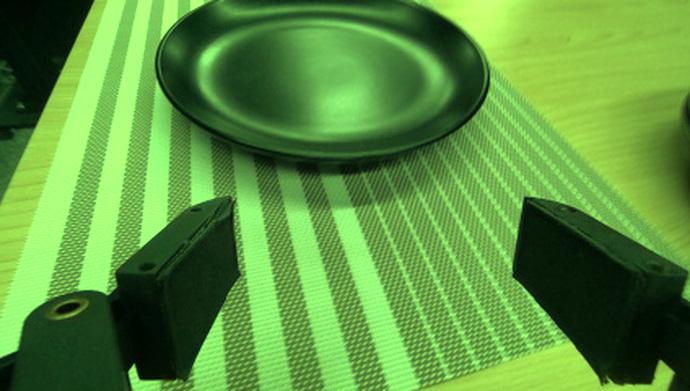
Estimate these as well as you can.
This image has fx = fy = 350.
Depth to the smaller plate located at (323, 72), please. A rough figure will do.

It's about 26 centimeters away.

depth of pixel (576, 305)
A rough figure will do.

That's 8 centimeters.

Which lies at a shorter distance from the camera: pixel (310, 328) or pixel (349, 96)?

Pixel (310, 328) is in front.

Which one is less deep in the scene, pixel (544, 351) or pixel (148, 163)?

Pixel (544, 351) is nearer the lens.

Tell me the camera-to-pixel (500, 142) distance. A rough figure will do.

Around 22 centimeters.

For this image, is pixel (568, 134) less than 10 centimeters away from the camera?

no

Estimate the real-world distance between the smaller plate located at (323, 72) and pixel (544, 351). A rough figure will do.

About 21 centimeters, straight-line.

